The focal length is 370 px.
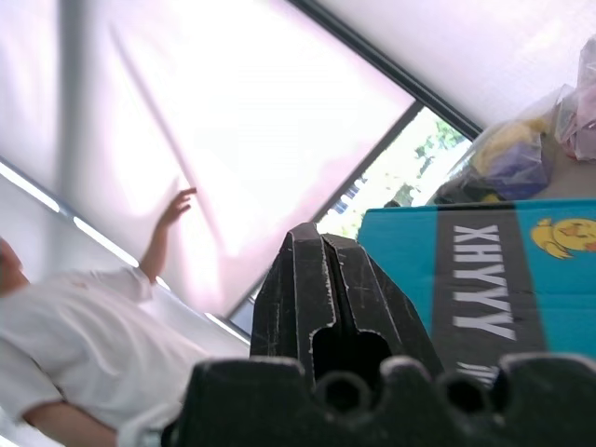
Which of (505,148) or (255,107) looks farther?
(255,107)

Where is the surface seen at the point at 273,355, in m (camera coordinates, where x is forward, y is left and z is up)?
(0.062, 0.004, -0.022)

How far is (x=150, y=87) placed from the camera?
1073 mm

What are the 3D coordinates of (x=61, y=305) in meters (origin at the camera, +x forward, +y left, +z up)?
(0.831, 0.530, -0.190)

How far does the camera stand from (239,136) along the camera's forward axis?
1087 millimetres

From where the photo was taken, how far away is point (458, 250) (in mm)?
192

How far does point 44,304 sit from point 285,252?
0.95 metres

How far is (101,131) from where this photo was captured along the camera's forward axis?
1.22 m

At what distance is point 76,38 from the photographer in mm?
1047

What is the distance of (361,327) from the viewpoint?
0.06 m

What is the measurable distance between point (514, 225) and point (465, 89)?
0.67m

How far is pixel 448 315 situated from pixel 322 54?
2.745 ft

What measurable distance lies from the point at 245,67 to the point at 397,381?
101.1 centimetres

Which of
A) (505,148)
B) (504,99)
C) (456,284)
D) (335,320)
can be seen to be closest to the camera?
(335,320)

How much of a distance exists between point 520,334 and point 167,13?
106.4 centimetres

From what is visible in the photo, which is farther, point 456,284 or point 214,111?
point 214,111

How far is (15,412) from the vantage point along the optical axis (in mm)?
732

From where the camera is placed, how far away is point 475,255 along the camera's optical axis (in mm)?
188

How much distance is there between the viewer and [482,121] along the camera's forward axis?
780mm

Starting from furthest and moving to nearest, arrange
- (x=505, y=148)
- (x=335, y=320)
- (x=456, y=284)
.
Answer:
(x=505, y=148)
(x=456, y=284)
(x=335, y=320)

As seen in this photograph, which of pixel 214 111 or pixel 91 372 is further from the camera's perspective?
pixel 214 111

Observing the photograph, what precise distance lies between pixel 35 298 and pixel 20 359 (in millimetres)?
133

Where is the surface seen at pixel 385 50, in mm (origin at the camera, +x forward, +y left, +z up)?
(790, -195, 370)
